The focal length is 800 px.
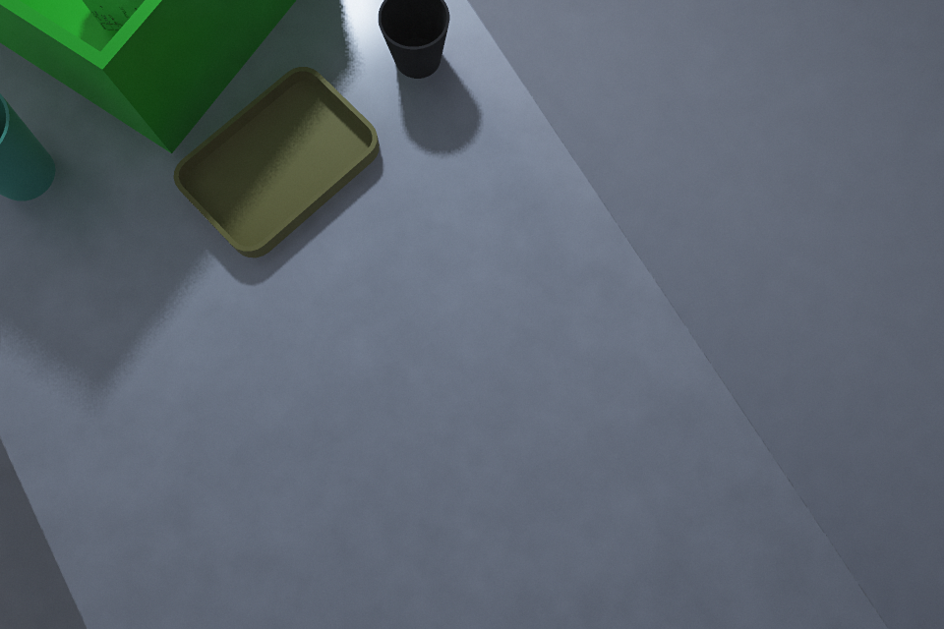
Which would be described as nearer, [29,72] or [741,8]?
[29,72]

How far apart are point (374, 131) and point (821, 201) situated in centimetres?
137.7

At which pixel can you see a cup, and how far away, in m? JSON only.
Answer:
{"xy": [415, 31], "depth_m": 0.880}

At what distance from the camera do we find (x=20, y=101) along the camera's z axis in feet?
2.850

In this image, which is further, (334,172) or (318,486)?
(334,172)

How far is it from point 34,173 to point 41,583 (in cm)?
55.0

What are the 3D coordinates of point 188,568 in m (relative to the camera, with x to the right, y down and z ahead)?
(-0.270, 0.242, 0.757)

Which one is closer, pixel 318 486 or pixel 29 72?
pixel 318 486

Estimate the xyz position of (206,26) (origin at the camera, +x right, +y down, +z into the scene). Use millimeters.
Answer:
(-262, -284, 784)

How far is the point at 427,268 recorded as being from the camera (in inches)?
32.66

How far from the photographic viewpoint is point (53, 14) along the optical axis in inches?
35.08

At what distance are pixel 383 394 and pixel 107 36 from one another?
50.9 centimetres

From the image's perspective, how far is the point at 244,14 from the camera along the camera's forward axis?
2.720ft

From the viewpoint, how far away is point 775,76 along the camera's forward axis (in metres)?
1.938

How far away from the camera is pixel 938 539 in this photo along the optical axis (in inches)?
66.40

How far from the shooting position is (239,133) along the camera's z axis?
0.860 m

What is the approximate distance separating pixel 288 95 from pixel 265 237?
16.4 centimetres

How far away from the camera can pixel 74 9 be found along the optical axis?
2.929ft
